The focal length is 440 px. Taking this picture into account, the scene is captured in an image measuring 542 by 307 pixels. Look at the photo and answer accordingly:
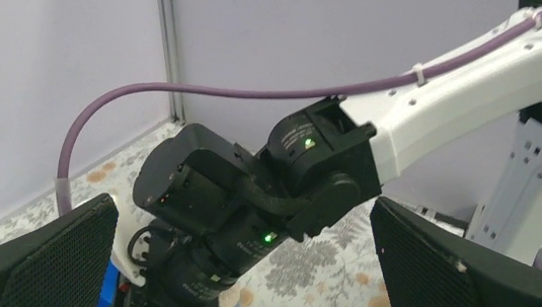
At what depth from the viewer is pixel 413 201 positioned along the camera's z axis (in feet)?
2.977

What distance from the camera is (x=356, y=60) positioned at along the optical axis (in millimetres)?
826

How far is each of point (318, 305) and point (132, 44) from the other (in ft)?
2.220

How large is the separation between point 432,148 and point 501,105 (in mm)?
62

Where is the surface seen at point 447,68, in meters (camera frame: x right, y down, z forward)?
(0.132, -0.064, 0.331)

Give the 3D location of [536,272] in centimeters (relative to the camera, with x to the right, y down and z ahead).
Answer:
(5.2, 2.3, 8.7)

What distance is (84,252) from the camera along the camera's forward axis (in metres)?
0.118

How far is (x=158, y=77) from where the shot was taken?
1.063 meters

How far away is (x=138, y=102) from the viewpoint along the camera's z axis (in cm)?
103.0

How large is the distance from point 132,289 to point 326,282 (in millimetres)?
412

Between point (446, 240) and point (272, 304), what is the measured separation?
0.577 metres

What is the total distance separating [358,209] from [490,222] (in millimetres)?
370

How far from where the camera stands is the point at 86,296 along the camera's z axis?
0.119m

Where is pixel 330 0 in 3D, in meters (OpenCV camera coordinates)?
(0.108, -0.280, 0.796)

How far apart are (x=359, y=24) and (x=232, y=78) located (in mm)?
334

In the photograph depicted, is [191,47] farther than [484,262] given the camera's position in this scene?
Yes

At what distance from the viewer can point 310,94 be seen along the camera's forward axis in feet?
1.302

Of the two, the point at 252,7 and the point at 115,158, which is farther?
the point at 115,158

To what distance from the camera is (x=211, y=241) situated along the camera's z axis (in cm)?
32.8

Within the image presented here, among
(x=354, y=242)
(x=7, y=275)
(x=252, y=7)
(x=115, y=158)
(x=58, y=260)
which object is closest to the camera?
(x=7, y=275)

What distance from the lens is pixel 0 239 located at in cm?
74.2

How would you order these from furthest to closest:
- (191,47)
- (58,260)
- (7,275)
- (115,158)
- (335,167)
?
(191,47) > (115,158) > (335,167) > (58,260) > (7,275)

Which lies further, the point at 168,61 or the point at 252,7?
the point at 168,61
